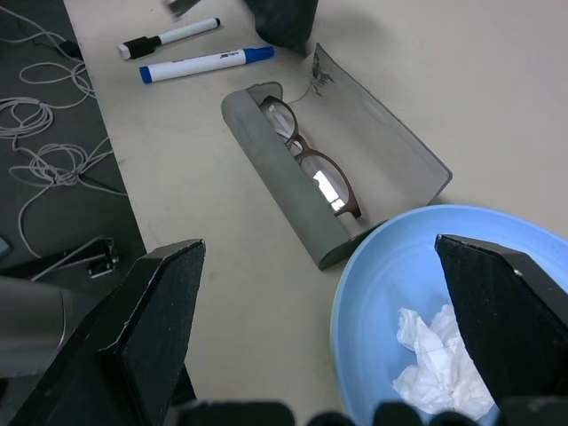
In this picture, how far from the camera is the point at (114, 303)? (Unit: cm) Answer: approximately 6.3cm
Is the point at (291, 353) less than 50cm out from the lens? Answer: yes
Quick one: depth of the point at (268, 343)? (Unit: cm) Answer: approximately 19.3cm
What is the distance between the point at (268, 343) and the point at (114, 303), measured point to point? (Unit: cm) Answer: approximately 14.3cm
